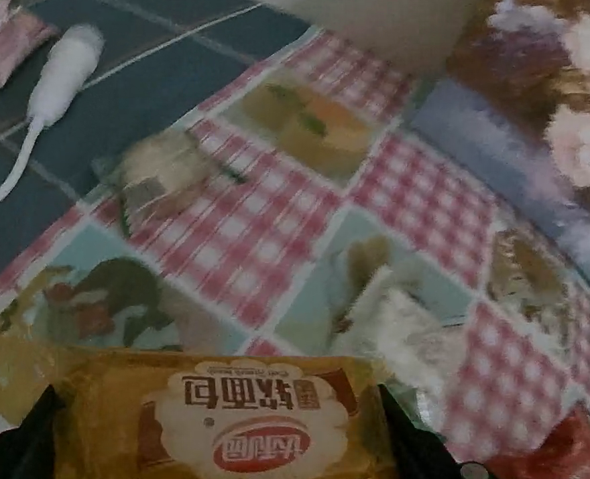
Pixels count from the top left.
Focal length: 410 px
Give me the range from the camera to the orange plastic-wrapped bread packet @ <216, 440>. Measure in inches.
Approximately 3.1in.

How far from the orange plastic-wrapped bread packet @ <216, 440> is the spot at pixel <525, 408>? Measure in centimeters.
Approximately 27.0cm.

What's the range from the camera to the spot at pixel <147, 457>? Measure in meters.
Approximately 0.073m.

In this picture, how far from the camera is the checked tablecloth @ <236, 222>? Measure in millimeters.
Approximately 256mm.

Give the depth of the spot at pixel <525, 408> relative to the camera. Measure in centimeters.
Approximately 25.3cm.

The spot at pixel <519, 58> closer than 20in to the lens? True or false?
True.

